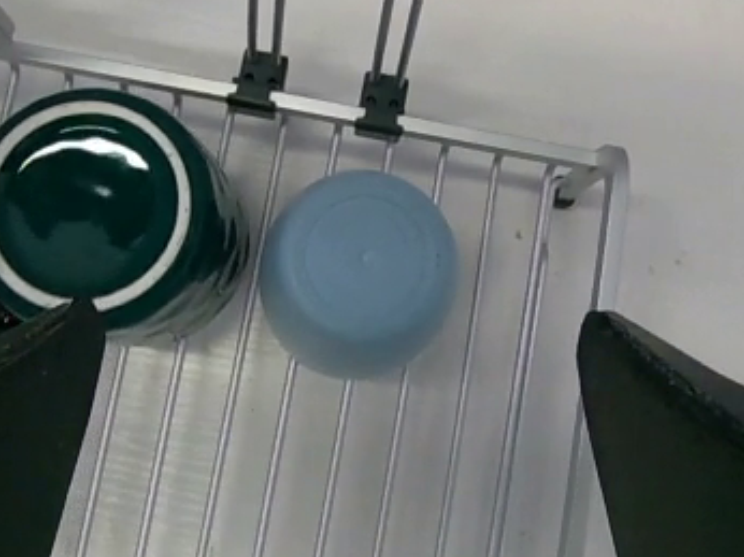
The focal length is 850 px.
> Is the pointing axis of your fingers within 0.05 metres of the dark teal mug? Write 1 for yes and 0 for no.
0
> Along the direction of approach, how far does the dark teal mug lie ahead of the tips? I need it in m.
0.097 metres
